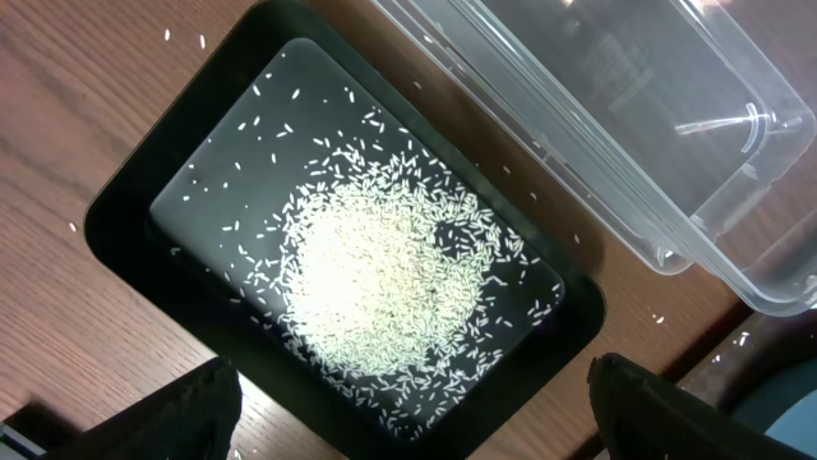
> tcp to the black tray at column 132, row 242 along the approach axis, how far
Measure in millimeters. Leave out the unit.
159
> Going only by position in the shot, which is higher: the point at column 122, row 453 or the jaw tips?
the jaw tips
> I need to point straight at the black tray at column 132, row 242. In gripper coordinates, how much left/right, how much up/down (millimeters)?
176 to the left and 48 down
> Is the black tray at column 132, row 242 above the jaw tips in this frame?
yes
